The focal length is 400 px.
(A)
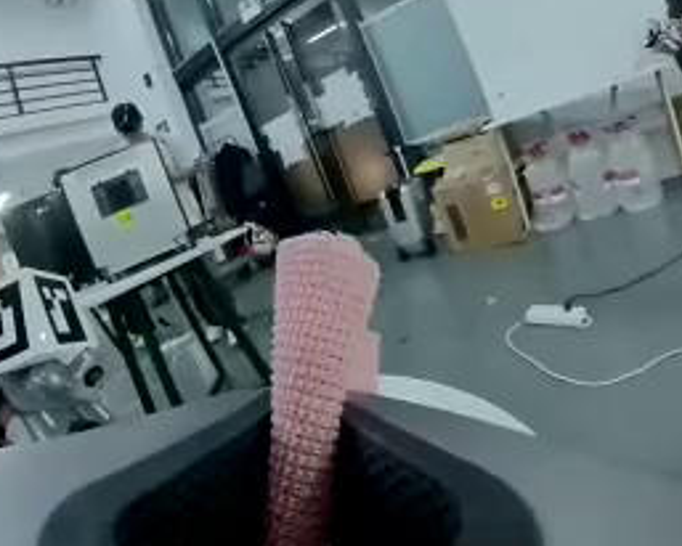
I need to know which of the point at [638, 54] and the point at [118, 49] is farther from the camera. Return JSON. {"value": "point at [118, 49]"}
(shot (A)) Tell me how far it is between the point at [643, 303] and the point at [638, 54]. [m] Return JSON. {"value_m": 1.96}
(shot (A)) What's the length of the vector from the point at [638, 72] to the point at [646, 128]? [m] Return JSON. {"value_m": 0.38}
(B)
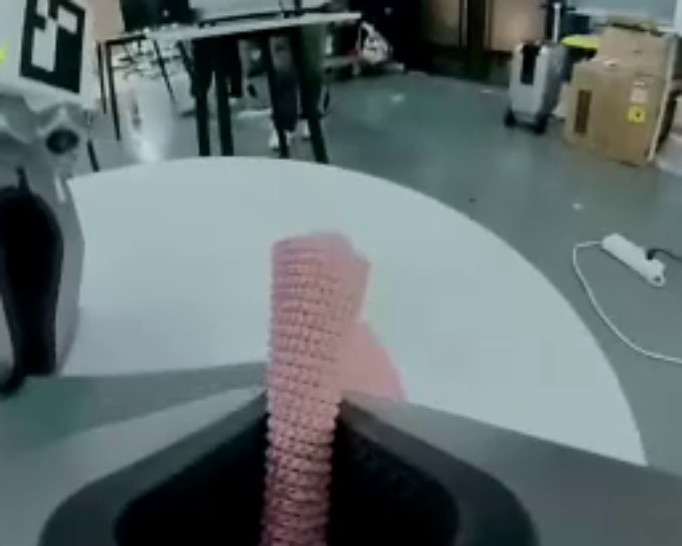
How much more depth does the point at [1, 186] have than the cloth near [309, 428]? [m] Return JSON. {"value_m": 0.06}
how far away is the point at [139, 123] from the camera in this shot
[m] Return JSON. {"value_m": 3.04}
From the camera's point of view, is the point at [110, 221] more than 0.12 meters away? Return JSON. {"value": true}
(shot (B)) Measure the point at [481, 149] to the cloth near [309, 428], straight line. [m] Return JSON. {"value_m": 2.44}
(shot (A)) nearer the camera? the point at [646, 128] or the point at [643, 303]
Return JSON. {"value": "point at [643, 303]"}
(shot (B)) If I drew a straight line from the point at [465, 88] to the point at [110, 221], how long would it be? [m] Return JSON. {"value_m": 3.84}
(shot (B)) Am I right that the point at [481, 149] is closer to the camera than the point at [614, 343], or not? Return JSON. {"value": false}
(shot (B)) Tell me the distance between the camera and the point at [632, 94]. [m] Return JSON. {"value_m": 1.82}
